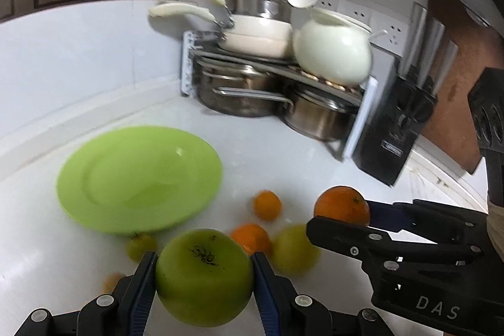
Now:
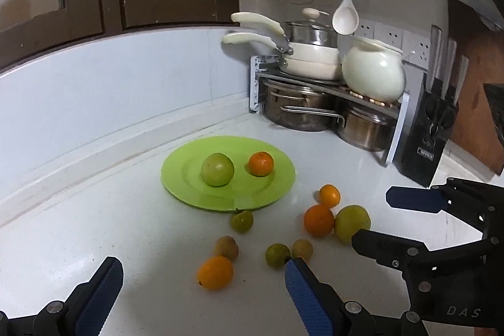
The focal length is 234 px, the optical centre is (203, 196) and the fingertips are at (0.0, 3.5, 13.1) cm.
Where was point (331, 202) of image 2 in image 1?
[269, 216]
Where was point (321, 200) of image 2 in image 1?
[256, 211]
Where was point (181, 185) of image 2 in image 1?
[78, 198]
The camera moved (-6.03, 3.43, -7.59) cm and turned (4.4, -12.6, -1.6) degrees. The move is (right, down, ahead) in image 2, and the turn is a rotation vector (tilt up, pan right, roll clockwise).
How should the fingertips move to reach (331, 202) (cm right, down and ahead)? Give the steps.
In image 1: (269, 216)
Lens distortion: large, but it mostly cancels out here
Corrected for the turn = (269, 216) rotated by (-4.4, 12.6, 1.6) degrees = (329, 240)
Disparity in y = 240 − 202 = 38 px
Pixels from centre = 240 − 196 = 44 px
Depth = (focal length × move down − pixels from centre × move ahead) / disparity = (234 × 3.43 − 44 × (-7.59)) / 38 = (802.62 − (-333.96)) / 38 = 1136.58 / 38 = 29.9 cm
Right of the camera ≈ 18.3 cm
Down from the camera ≈ 0.8 cm
Offset = (right, down, depth) − fingertips = (18.3, 0.8, 29.9) − (0.0, 3.5, 13.1) = (18.3, -2.7, 16.8) cm
Is that point where the fingertips would close? no
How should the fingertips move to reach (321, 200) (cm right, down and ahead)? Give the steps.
In image 1: (256, 211)
Lens distortion: large, but it mostly cancels out here
Corrected for the turn = (256, 211) rotated by (-4.4, 12.6, 1.6) degrees = (314, 234)
Disparity in y = 234 − 200 = 34 px
Pixels from centre = 234 − 196 = 38 px
Depth = (focal length × move down − pixels from centre × move ahead) / disparity = (234 × 3.43 − 38 × (-7.59)) / 34 = (802.62 − (-288.42)) / 34 = 1091.04 / 34 = 32.1 cm
Right of the camera ≈ 17.8 cm
Down from the camera ≈ 0.6 cm
Offset = (right, down, depth) − fingertips = (17.8, 0.6, 32.1) − (0.0, 3.5, 13.1) = (17.8, -2.9, 19.0) cm
Is that point where the fingertips would close? no
